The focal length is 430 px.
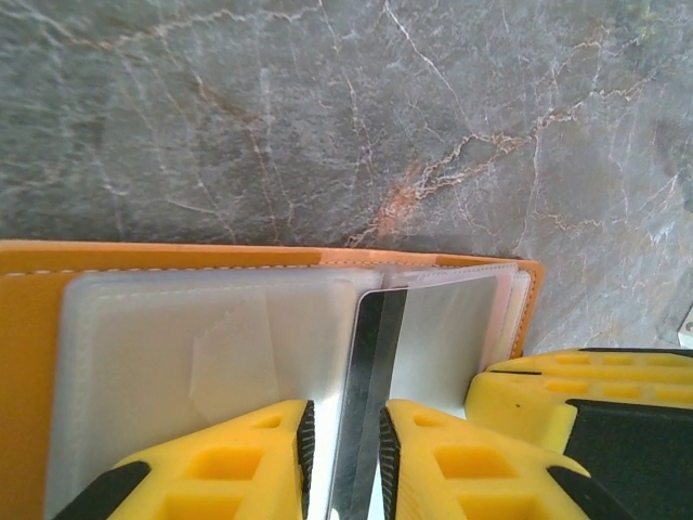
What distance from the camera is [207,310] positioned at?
0.252 ft

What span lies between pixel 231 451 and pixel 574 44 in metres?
0.149

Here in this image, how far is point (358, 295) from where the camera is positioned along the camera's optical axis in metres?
0.098

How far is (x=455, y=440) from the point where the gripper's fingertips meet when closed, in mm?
29

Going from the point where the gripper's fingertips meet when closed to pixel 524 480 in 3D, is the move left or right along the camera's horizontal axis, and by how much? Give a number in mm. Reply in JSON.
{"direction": "right", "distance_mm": 25}

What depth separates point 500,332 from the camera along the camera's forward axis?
0.140m

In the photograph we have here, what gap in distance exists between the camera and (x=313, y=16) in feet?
0.264

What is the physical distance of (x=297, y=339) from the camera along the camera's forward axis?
3.55 inches

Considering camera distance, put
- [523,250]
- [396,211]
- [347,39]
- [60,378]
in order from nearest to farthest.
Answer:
[60,378] < [347,39] < [396,211] < [523,250]

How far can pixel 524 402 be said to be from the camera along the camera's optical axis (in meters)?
0.111

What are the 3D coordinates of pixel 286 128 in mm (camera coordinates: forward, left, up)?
(84, 11, 26)

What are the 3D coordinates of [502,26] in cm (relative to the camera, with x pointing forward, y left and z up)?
(11.2, -4.3, 6.2)

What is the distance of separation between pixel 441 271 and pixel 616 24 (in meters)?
0.111

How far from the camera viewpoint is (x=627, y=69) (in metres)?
0.158

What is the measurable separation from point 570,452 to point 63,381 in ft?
0.350

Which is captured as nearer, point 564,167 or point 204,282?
point 204,282

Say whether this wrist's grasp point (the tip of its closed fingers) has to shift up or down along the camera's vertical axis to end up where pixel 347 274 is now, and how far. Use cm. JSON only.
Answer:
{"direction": "up", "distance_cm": 3.2}

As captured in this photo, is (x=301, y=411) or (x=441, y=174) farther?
(x=441, y=174)

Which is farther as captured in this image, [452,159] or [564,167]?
[564,167]

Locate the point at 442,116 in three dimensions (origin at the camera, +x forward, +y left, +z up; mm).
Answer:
(108, -26, 37)

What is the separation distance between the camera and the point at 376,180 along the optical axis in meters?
0.101

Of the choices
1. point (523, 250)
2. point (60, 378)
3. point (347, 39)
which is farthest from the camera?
point (523, 250)

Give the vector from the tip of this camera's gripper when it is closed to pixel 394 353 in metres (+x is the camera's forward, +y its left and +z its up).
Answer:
(0.016, -0.013, 0.011)

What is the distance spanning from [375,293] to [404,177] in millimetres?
30

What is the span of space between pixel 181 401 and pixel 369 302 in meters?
0.045

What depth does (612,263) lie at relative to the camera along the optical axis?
20.4cm

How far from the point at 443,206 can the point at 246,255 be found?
0.196ft
